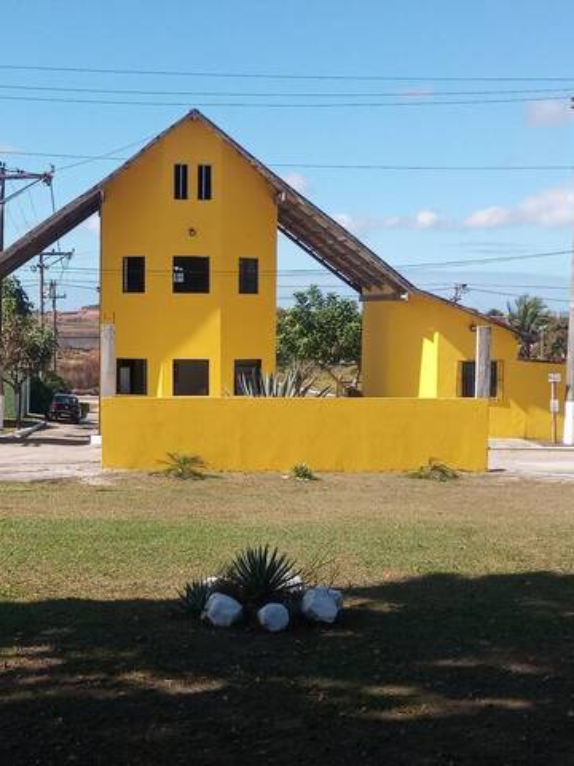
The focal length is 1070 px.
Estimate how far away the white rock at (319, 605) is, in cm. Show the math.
Edges: (301, 605), (341, 605)
Actual size: about 31.7 cm
Apparent size = 341 - 301 = 40 px
Distance = focal length * actual size / apparent size = 1070 * 31.7 / 40 = 848.0 cm
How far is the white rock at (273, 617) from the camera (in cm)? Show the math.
Edges: (257, 617), (289, 617)
Actual size: about 25.1 cm
Apparent size = 289 - 257 = 32 px
Distance = focal length * actual size / apparent size = 1070 * 25.1 / 32 = 839.3 cm
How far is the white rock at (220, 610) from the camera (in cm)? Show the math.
Edges: (203, 610), (242, 610)
Actual size: about 30.5 cm
Apparent size = 242 - 203 = 39 px
Distance = focal length * actual size / apparent size = 1070 * 30.5 / 39 = 836.8 cm
